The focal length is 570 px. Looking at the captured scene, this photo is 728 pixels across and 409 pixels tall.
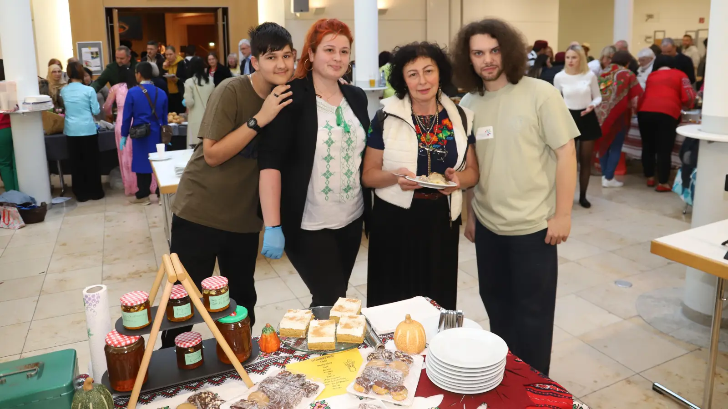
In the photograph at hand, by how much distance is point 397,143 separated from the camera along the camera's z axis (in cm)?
224

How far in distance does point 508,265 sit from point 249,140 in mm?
1163

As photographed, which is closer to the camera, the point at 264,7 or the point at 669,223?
the point at 669,223

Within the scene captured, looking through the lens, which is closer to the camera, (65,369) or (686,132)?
(65,369)

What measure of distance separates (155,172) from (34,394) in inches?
128

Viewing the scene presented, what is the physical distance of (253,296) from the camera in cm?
243

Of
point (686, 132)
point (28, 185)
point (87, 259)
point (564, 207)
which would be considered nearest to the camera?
point (564, 207)

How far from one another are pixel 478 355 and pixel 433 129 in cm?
108

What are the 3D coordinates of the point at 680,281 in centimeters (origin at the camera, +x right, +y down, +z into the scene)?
(222, 54, 400)

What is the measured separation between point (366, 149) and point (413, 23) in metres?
11.4

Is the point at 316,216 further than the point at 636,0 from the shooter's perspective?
No

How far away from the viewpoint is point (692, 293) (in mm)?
3404

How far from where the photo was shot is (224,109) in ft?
6.84

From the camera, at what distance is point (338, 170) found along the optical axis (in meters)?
2.19

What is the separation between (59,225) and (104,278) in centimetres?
184

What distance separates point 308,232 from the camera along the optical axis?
222cm

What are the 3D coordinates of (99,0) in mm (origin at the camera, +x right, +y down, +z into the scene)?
(-5304, -4091, 11438)

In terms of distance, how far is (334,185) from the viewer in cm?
220

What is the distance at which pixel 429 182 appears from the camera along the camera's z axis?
6.97 ft

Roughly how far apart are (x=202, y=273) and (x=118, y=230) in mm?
3701

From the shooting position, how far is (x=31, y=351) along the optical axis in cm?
318

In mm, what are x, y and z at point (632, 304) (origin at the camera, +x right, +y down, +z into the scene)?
(1724, 641, 3662)

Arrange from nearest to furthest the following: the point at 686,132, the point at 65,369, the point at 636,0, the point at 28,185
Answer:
the point at 65,369 < the point at 686,132 < the point at 28,185 < the point at 636,0
